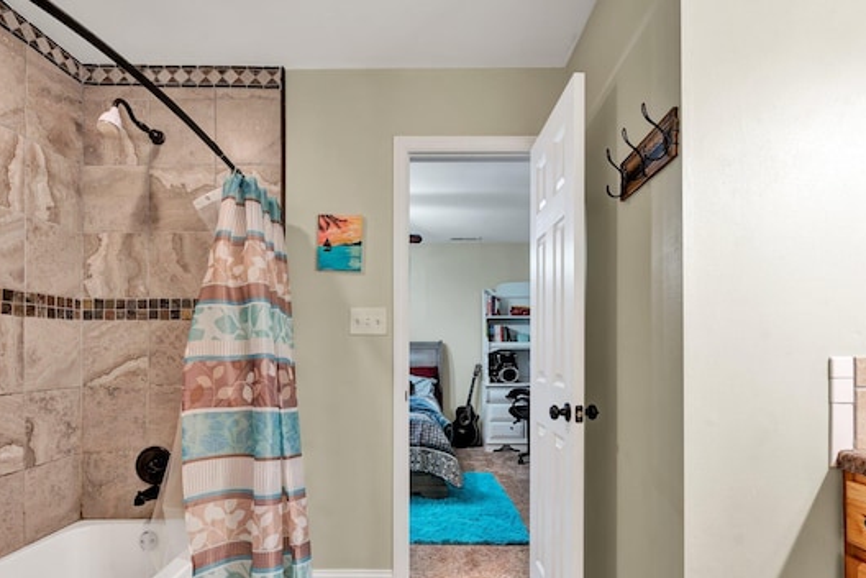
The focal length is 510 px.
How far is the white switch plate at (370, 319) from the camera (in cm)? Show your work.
Edge pixels: (349, 321), (387, 321)
True span ~ 18.0 cm
Span in pixels = 387 - 349 = 38 px
Depth = focal length * true span / span in pixels = 510 * 18.0 / 38 = 241.6 cm
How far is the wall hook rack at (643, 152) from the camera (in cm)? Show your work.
Edge pixels: (678, 107), (608, 196)
True span ~ 32.5 cm
Span in pixels = sqrt((678 - 608)**2 + (196 - 107)**2) = 113 px
Depth = focal length * true span / span in pixels = 510 * 32.5 / 113 = 146.7 cm
